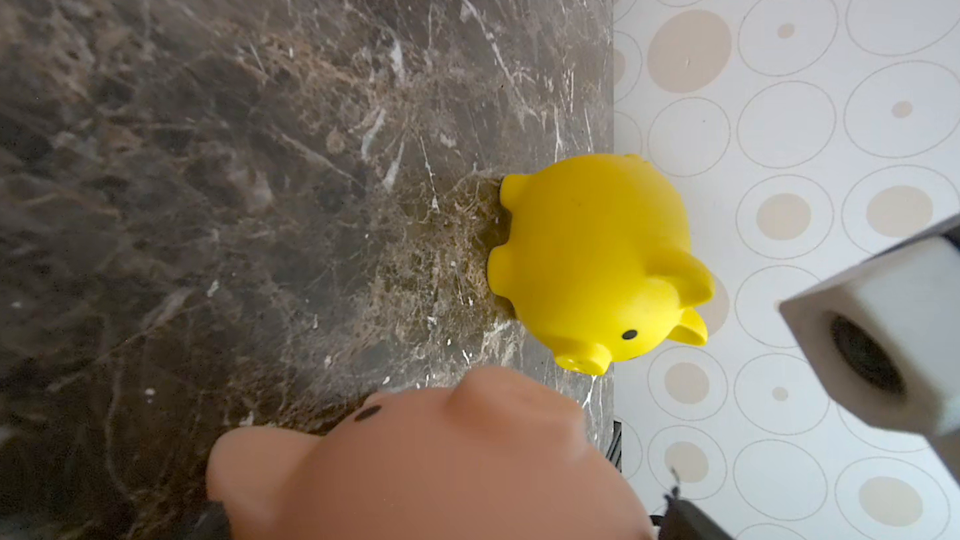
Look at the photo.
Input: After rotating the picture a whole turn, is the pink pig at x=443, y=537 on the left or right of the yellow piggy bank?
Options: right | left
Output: left
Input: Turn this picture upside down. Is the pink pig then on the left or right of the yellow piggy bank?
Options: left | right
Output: right
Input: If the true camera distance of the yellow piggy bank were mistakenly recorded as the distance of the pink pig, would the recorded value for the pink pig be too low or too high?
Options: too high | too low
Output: too high
